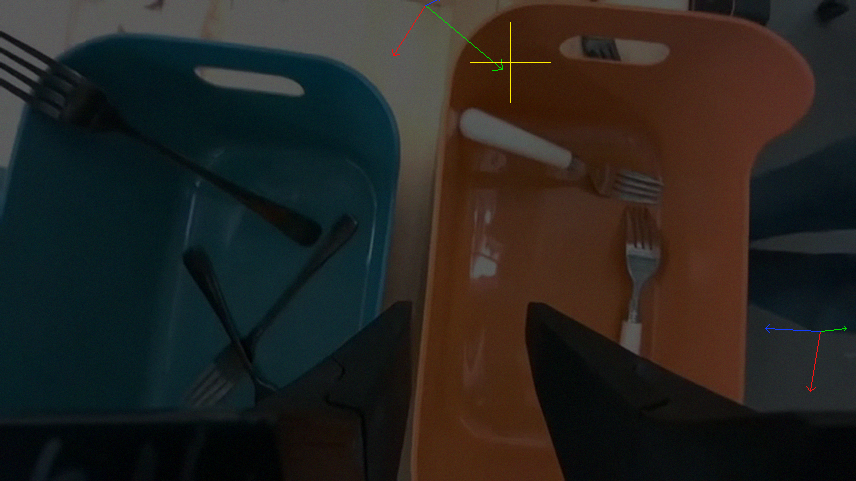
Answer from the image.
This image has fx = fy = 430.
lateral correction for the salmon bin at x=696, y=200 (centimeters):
right: 17
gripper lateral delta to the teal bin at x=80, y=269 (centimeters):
left: 21
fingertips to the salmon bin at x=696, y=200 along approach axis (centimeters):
19
